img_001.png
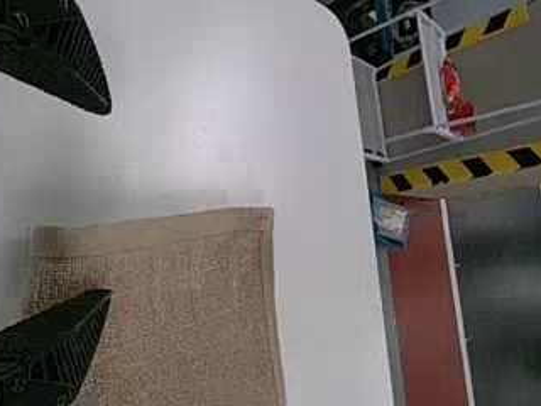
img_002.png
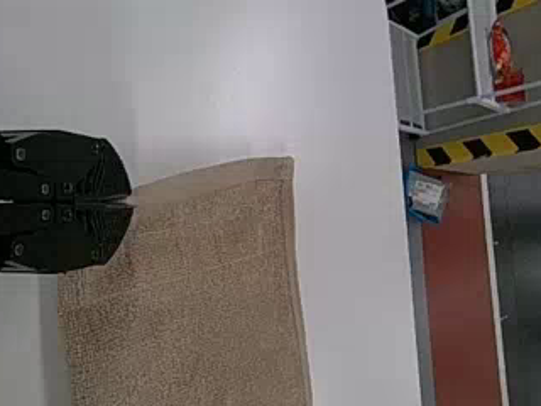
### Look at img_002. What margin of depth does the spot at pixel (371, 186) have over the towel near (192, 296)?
Roughly 142 mm.

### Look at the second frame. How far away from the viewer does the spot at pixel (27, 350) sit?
Roughly 181 mm.

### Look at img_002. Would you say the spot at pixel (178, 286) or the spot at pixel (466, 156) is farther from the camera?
The spot at pixel (466, 156).

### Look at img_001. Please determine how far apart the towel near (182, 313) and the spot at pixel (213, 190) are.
Roughly 90 mm.

